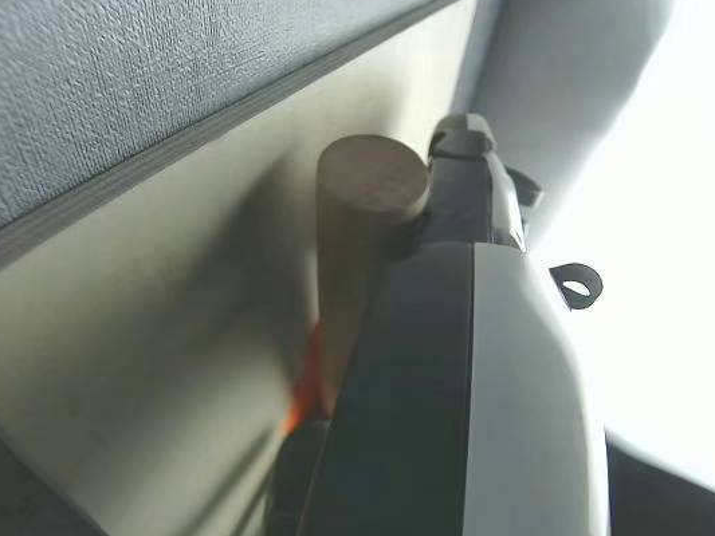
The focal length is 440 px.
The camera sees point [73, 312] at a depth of 7.0 centimetres.
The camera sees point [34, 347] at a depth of 6.5 centimetres.
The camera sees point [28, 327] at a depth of 6.3 centimetres.
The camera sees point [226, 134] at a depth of 8.7 centimetres.
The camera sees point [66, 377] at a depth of 7.3 centimetres.
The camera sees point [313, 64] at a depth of 11.9 centimetres.
